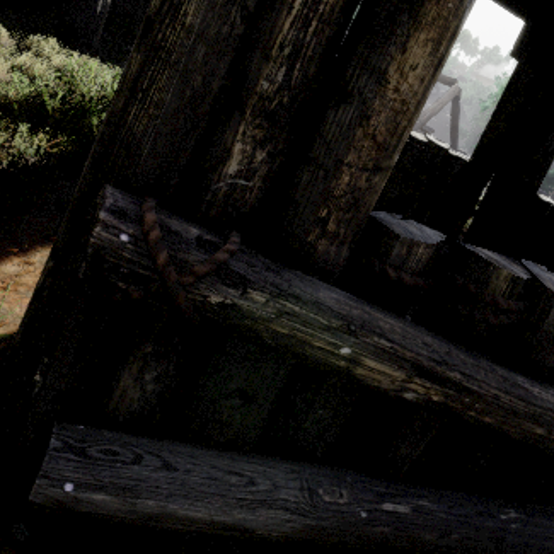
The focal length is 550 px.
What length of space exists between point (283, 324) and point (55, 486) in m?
0.72

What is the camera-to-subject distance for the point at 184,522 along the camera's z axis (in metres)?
1.70

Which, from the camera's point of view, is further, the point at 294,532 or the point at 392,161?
the point at 294,532

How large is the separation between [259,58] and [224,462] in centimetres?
118

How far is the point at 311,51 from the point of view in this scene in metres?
1.41

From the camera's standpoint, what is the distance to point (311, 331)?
1.50 m

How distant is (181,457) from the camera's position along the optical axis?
172cm

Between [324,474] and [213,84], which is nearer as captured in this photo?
[213,84]

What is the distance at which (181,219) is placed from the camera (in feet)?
4.77

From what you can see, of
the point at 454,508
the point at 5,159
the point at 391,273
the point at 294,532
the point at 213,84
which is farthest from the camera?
the point at 5,159

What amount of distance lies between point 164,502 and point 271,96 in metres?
1.16

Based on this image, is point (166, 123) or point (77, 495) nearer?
point (166, 123)

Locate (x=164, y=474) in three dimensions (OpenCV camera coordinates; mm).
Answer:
(-295, 541, 1676)

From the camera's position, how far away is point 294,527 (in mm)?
1765

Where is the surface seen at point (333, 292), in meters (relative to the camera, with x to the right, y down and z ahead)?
(0.17, 0.04, 1.55)

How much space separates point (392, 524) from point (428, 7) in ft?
5.24

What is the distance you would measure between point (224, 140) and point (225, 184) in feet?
0.40

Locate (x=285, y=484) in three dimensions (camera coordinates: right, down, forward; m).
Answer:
(0.04, 0.63, 1.77)

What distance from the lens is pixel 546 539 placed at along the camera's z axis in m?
2.00

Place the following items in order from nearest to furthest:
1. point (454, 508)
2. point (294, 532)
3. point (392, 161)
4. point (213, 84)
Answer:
point (213, 84) → point (392, 161) → point (294, 532) → point (454, 508)

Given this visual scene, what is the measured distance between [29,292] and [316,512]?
1694mm

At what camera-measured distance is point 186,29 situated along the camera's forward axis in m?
1.37

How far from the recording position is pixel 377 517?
183 cm
